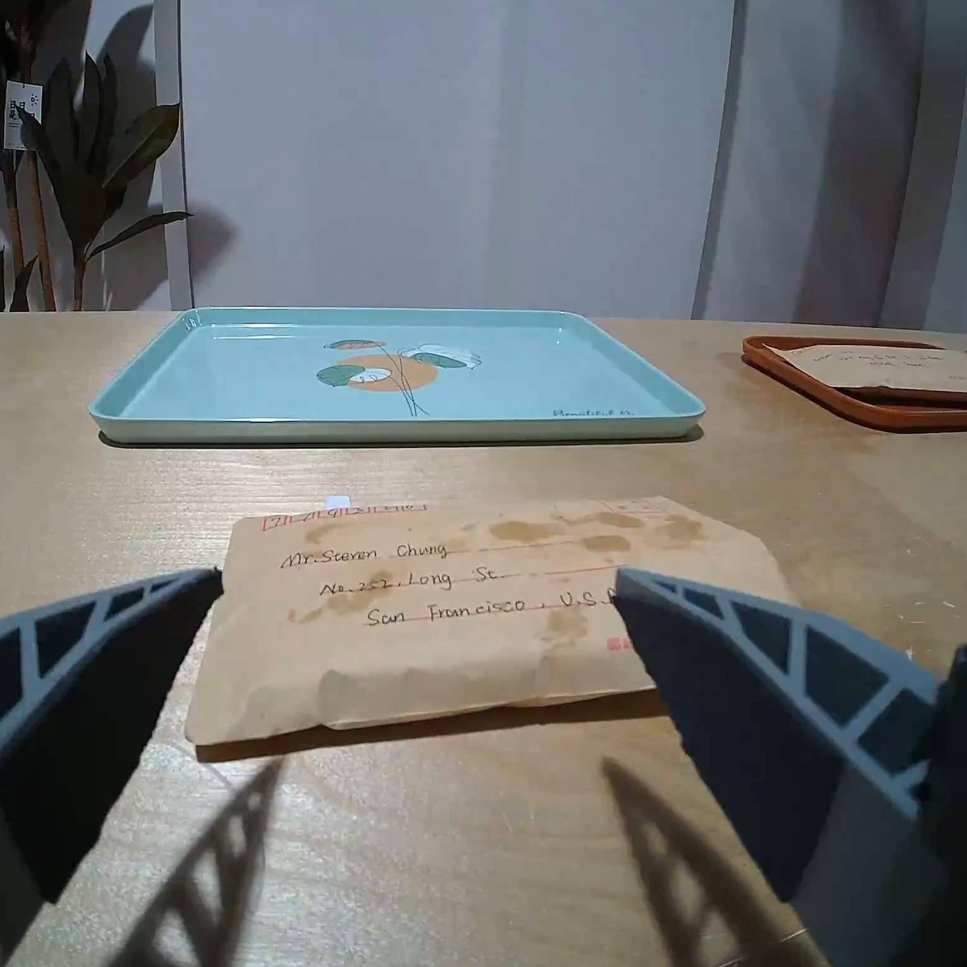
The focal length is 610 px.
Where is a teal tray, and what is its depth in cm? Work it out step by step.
Position in the image: (155, 388)
Opposite edges: (115, 377), (668, 375)
Size in pixels = √((668 − 115)² + (377 − 375)²) = 553 px
True size ≈ 34.5 cm
Depth = focal length × true size ÷ size in pixels = 610 × 34.5 ÷ 553 = 38.1 cm
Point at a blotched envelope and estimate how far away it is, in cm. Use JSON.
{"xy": [469, 614], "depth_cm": 16.9}
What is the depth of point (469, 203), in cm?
157.2
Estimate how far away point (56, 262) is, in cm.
128.1
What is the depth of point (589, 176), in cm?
141.9
